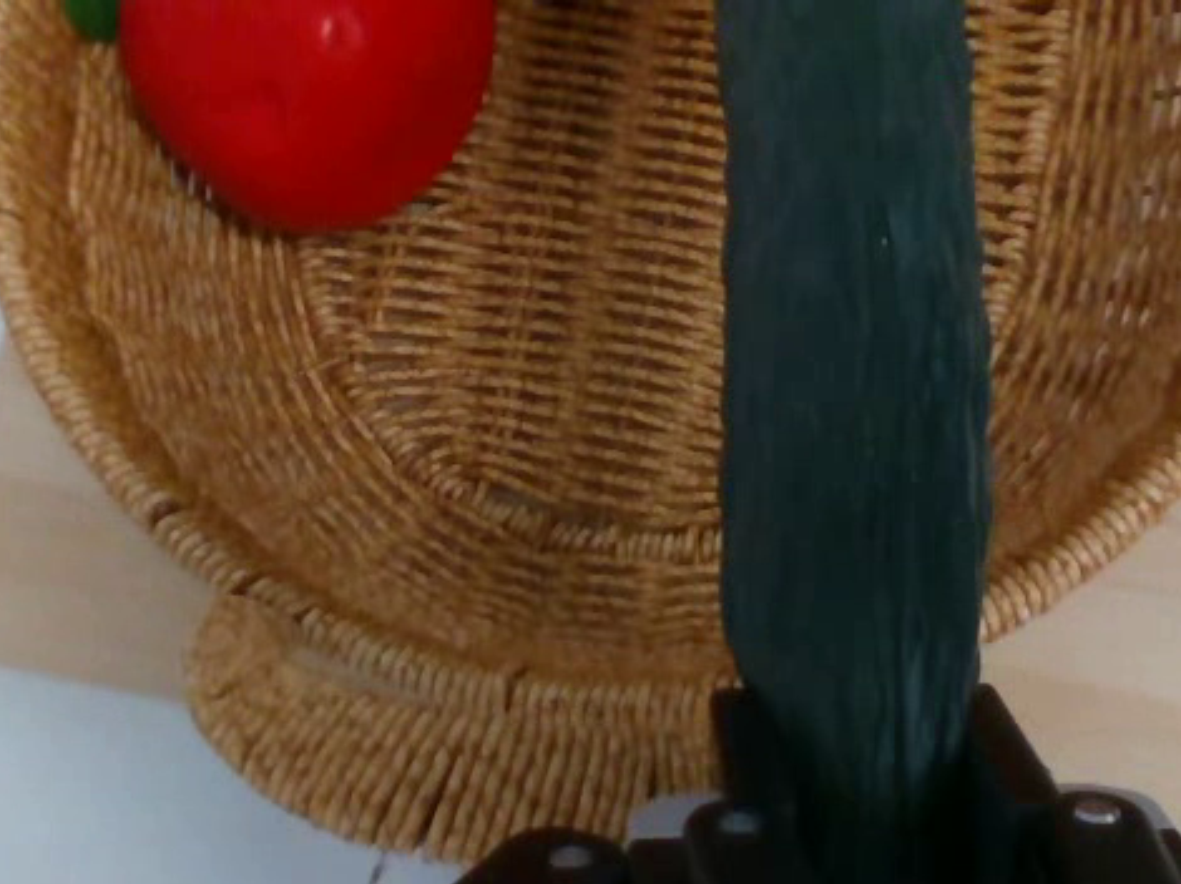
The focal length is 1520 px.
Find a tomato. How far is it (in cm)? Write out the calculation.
Pixel: (320, 111)
Edge pixels: (144, 116), (473, 116)
Size in the image = 473 - 144 = 329 px
Physical size ≈ 7.2 cm
Distance = focal length · physical size / size in the image = 1520 · 7.2 / 329 = 33.3 cm
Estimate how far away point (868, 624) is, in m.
0.176
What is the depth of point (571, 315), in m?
0.354
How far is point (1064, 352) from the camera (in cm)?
33.5
